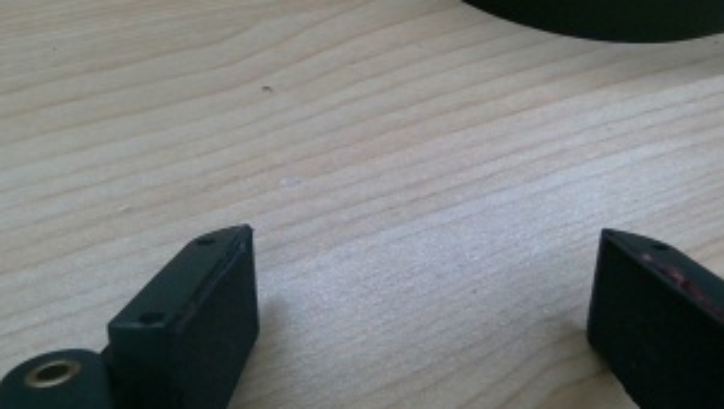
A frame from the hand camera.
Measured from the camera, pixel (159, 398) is 6.3 cm away.
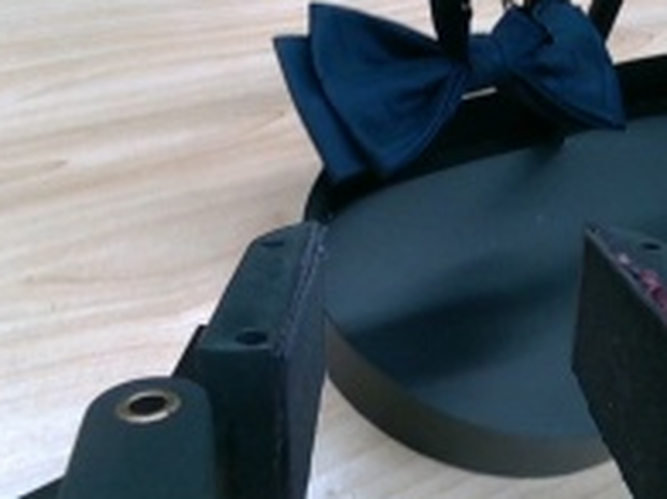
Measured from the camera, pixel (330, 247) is 29.3 cm away.
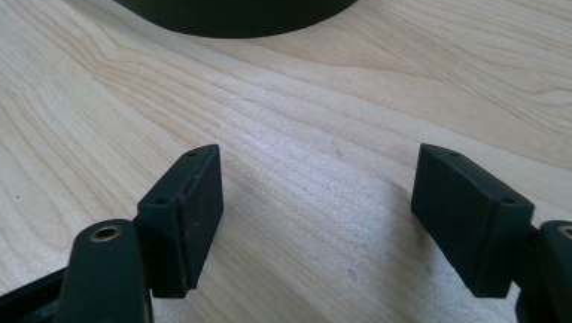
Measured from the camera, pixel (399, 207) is 10.6 cm away.
